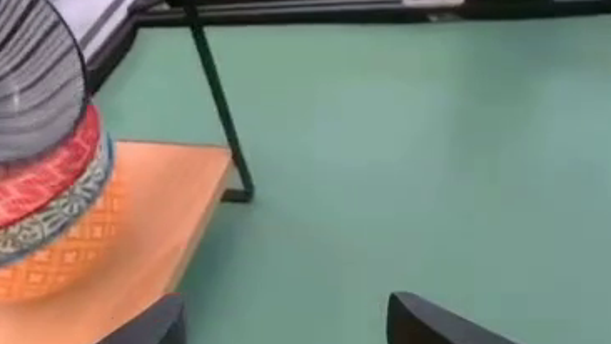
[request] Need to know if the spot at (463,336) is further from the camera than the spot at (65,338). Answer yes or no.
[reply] No
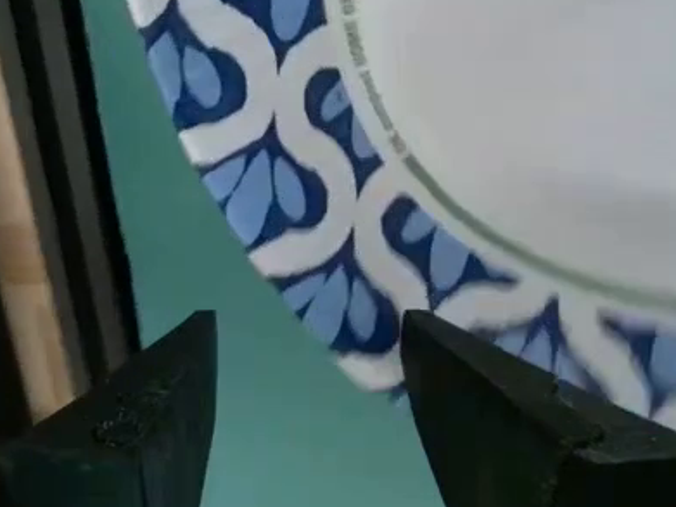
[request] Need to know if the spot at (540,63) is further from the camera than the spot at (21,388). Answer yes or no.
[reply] No
